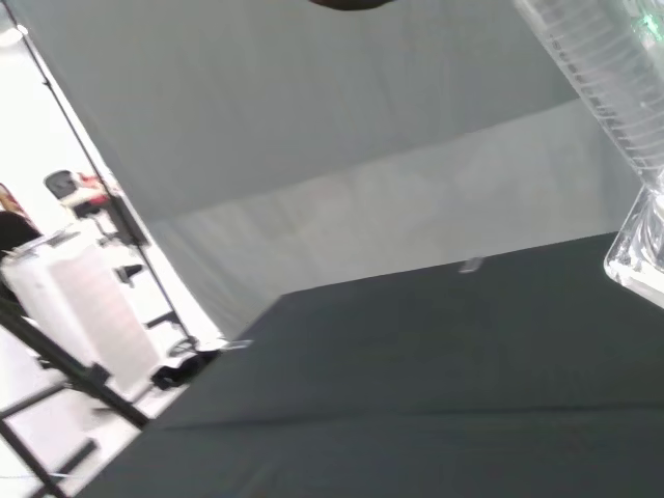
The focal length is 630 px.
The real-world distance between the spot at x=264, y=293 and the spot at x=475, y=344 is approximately 1.841 meters.
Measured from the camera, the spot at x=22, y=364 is 2.306 meters away.
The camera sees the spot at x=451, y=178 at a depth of 1.783 meters.
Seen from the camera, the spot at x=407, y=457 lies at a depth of 0.530 meters.
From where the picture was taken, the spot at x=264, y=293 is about 2.445 meters away.
